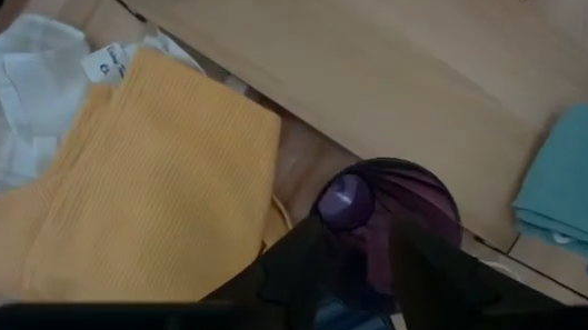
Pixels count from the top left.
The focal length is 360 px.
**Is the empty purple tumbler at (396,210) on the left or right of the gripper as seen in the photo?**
Right

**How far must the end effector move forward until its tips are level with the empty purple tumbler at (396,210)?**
About 83 mm

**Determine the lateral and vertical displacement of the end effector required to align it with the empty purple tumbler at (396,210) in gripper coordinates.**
Right by 28 mm / down by 31 mm

